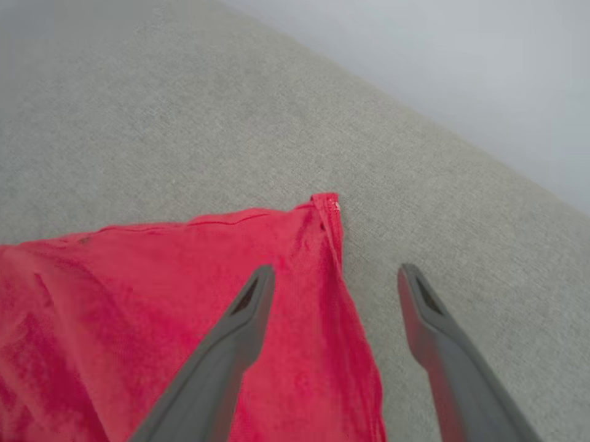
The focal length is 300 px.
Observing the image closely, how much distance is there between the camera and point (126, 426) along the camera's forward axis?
185 millimetres

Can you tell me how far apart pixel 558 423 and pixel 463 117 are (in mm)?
355

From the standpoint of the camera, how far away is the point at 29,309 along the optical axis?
22.5 centimetres

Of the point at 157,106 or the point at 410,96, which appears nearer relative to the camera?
the point at 157,106

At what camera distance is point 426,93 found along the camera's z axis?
0.404 m

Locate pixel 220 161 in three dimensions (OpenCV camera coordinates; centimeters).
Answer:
(-6.2, -5.0, 26.5)

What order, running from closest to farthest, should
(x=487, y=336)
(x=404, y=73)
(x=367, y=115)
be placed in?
1. (x=487, y=336)
2. (x=367, y=115)
3. (x=404, y=73)

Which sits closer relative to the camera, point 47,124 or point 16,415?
point 16,415

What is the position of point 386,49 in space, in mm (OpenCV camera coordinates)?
(122, -229, 392)

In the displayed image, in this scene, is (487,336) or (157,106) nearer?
(487,336)

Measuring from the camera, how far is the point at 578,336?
198mm

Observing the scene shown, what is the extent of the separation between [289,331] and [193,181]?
0.142 meters

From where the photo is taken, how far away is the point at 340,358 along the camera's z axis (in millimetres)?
197

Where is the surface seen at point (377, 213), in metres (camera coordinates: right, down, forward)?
(0.065, -0.006, 0.239)

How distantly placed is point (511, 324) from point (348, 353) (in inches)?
4.76

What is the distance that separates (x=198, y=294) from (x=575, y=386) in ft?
0.881

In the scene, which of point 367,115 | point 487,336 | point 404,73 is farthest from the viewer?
point 404,73

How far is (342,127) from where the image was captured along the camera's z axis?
27.9cm

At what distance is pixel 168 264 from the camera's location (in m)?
0.228

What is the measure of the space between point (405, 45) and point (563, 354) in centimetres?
36.8

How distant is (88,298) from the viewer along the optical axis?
0.221 m

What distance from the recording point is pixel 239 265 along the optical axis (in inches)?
8.84

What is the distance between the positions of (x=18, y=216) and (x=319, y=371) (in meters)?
0.269
